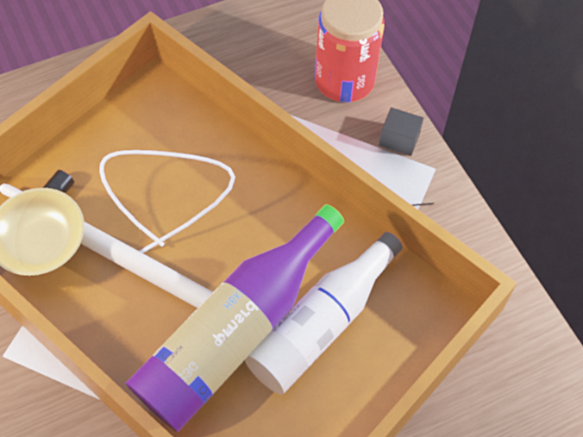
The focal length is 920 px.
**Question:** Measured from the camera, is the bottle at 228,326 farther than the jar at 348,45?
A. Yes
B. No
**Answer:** B

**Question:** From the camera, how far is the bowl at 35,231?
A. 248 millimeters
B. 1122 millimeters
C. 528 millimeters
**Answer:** B

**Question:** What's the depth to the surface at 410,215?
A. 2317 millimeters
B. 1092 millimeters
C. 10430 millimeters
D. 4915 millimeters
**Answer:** B

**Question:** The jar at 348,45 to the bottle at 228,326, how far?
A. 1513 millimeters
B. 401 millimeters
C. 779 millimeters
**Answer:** B

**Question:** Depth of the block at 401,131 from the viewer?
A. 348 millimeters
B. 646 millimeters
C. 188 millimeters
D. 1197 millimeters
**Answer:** D

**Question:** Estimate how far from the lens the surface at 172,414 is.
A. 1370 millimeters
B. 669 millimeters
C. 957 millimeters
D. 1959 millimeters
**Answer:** C

